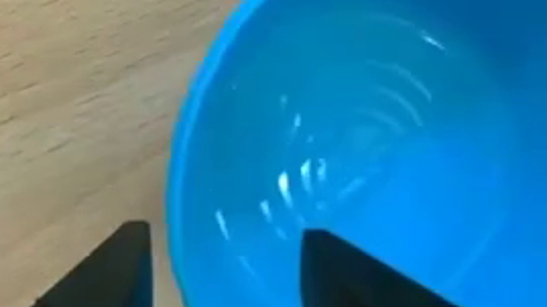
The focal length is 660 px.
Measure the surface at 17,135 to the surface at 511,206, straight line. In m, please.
0.133 m

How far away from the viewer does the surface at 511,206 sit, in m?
0.186 m

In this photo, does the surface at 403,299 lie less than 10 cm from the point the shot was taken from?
yes

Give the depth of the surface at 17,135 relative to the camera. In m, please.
0.166 m

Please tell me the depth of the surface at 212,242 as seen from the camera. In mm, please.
163 mm

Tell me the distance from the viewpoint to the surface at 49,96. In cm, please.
16.8 cm

